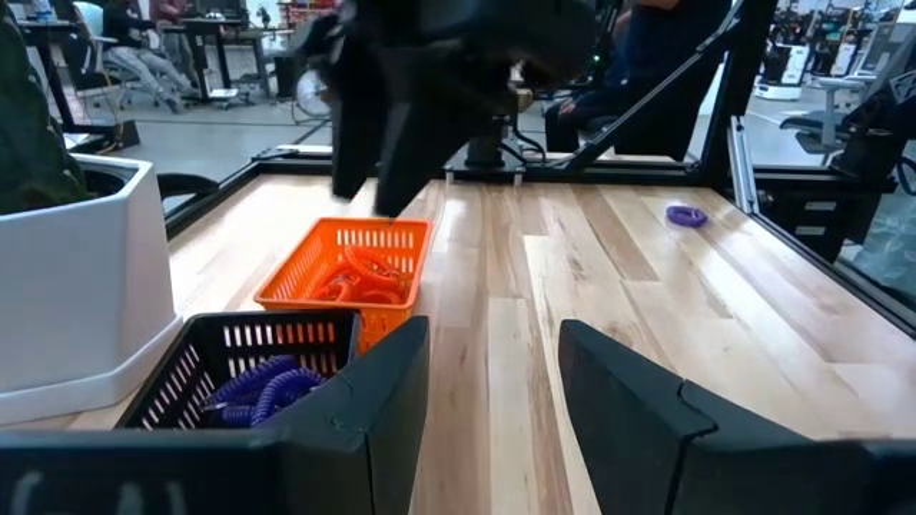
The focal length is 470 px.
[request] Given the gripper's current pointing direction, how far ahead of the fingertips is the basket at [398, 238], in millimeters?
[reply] 329 mm.
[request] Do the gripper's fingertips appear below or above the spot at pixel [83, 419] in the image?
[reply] The gripper's fingertips appear above the spot at pixel [83, 419] in the image.
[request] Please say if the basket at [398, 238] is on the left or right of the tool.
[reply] Hmm, left.
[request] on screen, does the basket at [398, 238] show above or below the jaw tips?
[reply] The basket at [398, 238] appears above the jaw tips in the frame.
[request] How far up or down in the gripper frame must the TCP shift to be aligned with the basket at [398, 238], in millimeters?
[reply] Shift 75 mm down.
